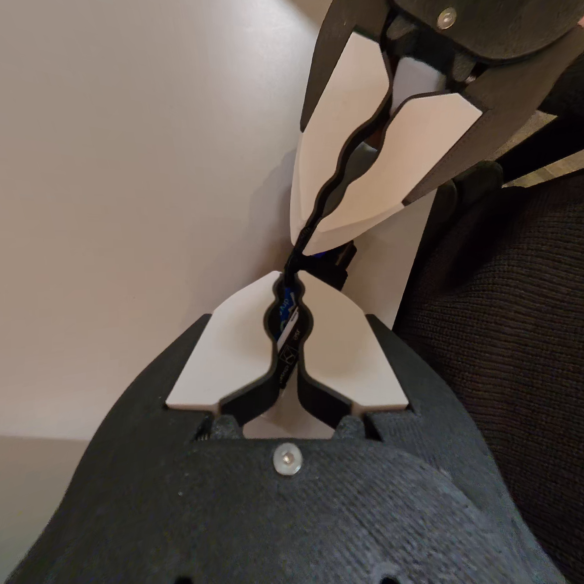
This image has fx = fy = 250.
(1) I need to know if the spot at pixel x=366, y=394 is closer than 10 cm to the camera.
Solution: Yes
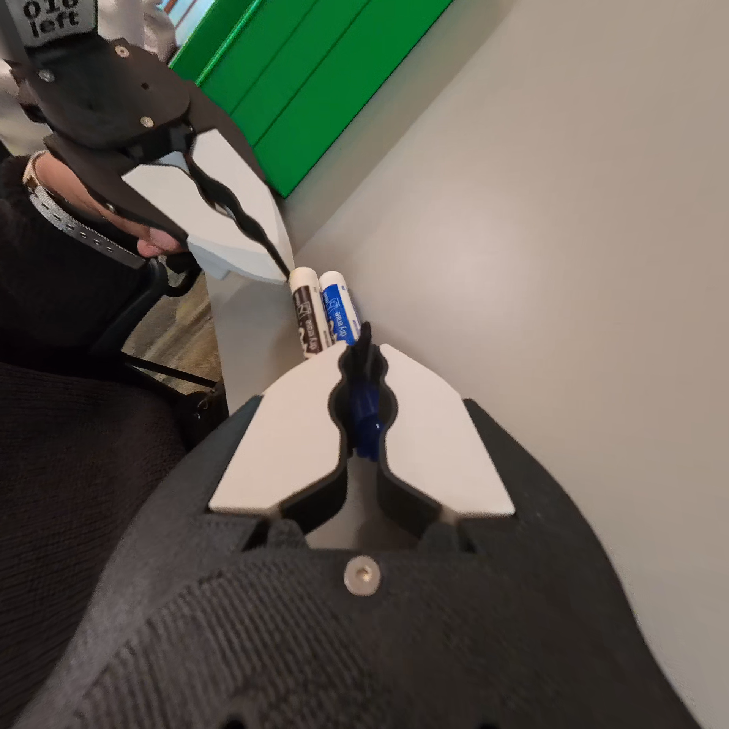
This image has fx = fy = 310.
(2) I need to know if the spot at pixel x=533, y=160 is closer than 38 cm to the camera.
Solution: Yes
